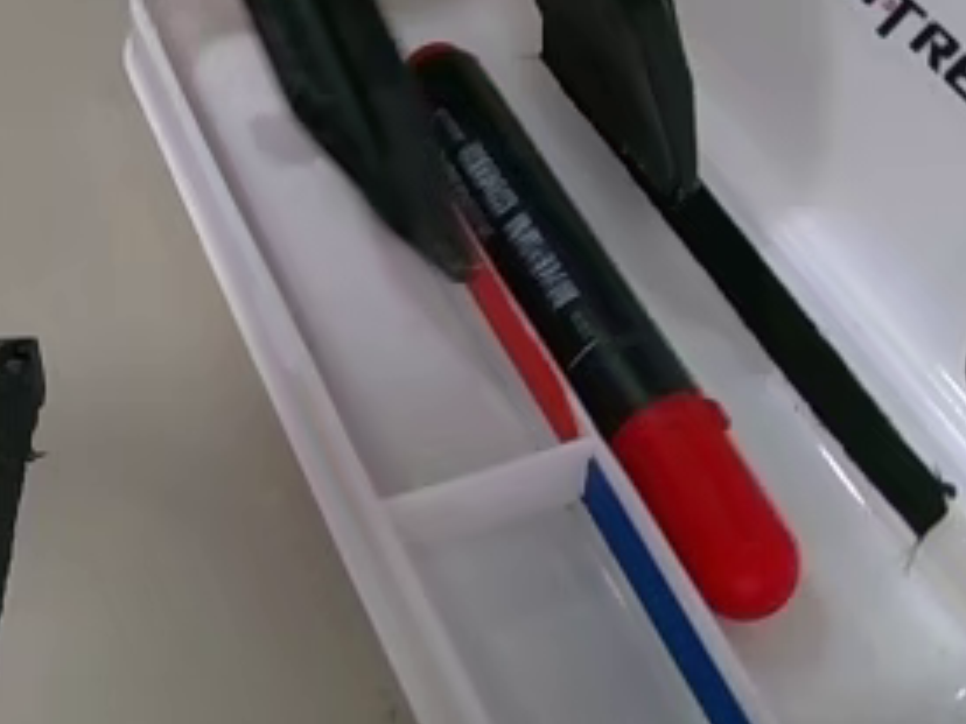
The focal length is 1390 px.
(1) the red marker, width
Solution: About 1.7 centimetres.
